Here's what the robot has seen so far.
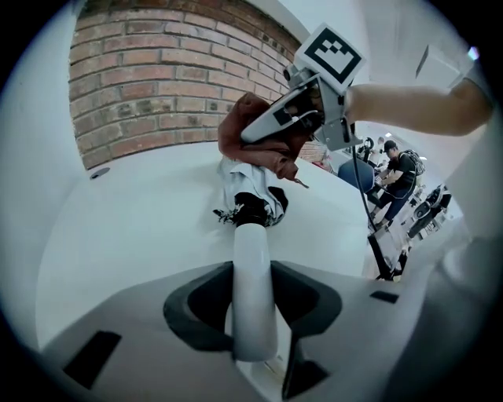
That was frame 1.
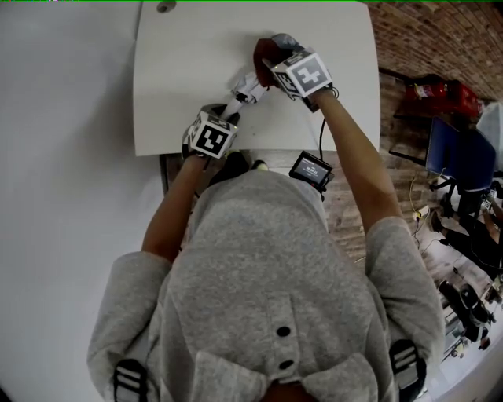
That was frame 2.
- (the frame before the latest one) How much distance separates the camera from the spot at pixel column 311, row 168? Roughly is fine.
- About 42 cm
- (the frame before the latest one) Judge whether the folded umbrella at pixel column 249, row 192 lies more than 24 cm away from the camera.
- No
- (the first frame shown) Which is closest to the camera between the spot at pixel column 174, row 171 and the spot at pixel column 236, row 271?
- The spot at pixel column 236, row 271
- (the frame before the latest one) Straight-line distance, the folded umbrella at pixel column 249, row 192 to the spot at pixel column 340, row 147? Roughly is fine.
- About 15 cm
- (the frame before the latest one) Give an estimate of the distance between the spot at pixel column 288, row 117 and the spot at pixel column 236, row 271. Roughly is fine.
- About 18 cm
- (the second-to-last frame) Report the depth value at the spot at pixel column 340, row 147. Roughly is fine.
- About 14 cm
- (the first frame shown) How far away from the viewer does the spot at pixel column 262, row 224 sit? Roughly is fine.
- About 11 cm
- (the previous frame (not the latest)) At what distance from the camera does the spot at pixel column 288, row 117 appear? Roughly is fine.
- About 13 cm
